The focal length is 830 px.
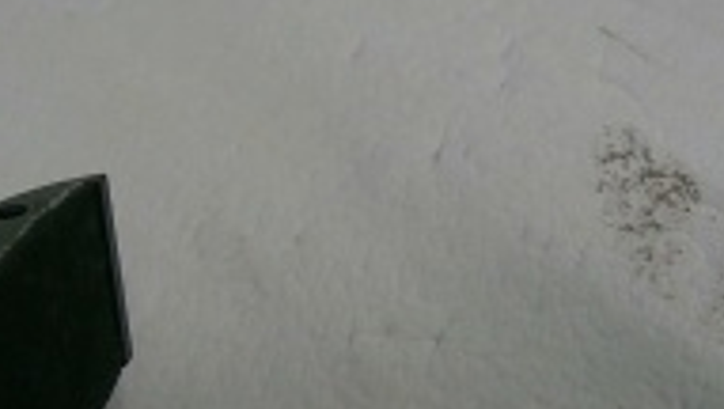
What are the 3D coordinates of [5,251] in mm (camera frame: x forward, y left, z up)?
(76, 32, -4)

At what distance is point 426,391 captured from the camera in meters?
0.126

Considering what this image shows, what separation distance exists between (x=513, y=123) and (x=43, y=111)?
87 mm

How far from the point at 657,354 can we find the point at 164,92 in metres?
0.099

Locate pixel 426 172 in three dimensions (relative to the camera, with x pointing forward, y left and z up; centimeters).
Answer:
(14.4, -1.2, 0.6)

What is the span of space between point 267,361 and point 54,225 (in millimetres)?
53

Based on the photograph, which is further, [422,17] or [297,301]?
[422,17]

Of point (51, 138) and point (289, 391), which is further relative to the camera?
point (51, 138)

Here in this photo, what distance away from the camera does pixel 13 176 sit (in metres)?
0.151

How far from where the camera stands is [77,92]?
0.159 metres

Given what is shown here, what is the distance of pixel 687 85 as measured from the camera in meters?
0.148

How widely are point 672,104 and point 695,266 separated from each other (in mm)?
32

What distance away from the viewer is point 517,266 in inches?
5.27

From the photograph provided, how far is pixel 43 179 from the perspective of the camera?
0.150 m

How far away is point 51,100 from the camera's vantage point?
159 mm

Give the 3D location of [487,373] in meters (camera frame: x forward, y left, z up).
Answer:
(0.126, -0.019, -0.026)

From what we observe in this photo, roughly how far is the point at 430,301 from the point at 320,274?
0.061 feet

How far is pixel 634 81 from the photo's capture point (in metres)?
0.149

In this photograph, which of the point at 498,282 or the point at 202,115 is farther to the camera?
the point at 202,115

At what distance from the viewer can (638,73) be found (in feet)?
0.492

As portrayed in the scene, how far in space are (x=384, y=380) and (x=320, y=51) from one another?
0.066 metres
